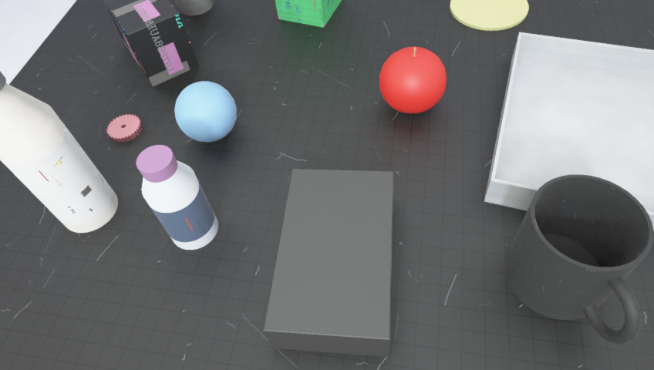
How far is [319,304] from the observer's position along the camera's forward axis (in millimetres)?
382

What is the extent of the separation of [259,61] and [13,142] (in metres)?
0.322

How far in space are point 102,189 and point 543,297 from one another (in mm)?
417

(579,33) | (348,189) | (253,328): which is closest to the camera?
(253,328)

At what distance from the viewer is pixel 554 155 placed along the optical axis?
19.71 inches

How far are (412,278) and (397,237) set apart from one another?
4.4 cm

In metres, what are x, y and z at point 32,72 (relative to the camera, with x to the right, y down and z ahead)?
(-0.402, -0.153, 0.659)

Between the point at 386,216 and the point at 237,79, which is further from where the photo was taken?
the point at 237,79

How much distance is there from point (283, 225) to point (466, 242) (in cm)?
17.1

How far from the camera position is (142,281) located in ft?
1.494

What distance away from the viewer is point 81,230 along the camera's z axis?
49.1 centimetres

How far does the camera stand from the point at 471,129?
53.4 cm

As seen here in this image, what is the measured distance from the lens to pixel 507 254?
1.420 ft

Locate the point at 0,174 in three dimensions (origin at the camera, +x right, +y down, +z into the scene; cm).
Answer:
(-37.2, -1.2, 55.2)

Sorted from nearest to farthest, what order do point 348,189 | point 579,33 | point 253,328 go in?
point 253,328 < point 348,189 < point 579,33

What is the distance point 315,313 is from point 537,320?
187mm

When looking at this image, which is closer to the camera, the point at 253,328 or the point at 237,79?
the point at 253,328

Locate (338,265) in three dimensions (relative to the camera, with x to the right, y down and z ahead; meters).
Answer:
(0.010, 0.067, 0.401)

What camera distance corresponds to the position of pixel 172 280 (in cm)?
45.3

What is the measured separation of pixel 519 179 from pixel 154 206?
1.145ft

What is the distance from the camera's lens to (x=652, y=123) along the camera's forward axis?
51.5cm

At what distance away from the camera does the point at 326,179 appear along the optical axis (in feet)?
1.492

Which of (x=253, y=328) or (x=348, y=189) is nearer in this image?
(x=253, y=328)
